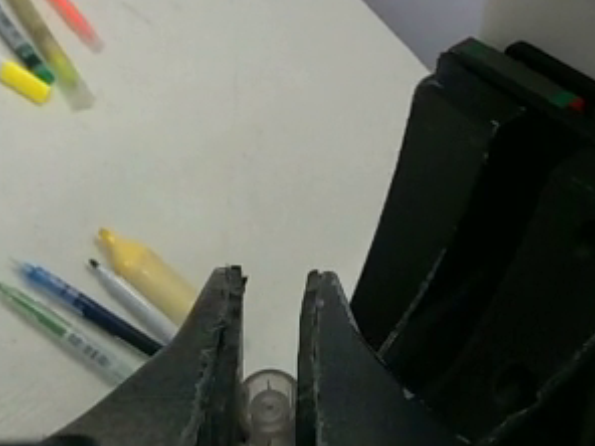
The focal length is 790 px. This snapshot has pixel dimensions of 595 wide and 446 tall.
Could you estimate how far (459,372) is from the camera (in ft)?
0.508

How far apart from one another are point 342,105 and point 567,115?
1.644 ft

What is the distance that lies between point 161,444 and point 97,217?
39.0cm

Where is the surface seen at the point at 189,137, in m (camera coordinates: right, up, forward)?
(-0.071, 0.058, 0.526)

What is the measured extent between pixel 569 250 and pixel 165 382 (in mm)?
77

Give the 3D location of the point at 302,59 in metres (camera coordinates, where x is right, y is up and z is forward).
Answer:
(0.004, 0.137, 0.646)

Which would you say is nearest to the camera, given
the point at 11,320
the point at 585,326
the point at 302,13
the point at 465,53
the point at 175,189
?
the point at 585,326

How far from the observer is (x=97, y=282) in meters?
0.428

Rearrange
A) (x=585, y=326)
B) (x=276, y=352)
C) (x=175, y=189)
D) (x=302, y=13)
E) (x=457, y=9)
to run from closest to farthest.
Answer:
(x=585, y=326)
(x=276, y=352)
(x=175, y=189)
(x=302, y=13)
(x=457, y=9)

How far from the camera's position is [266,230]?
51.5 centimetres

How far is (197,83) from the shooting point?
55.9cm

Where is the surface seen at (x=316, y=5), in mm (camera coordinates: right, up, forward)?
(18, 200, 706)

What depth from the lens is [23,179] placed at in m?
0.439

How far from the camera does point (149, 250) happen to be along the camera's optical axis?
44.6cm

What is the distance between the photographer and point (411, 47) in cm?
80.4

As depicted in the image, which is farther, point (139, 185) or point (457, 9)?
point (457, 9)

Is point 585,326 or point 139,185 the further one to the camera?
point 139,185

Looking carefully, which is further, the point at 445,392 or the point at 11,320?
the point at 11,320

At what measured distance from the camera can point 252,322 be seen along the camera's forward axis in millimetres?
467

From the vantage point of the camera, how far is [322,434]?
0.259 ft

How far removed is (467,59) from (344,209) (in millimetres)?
411

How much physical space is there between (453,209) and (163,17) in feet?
1.554

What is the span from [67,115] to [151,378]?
16.23 inches
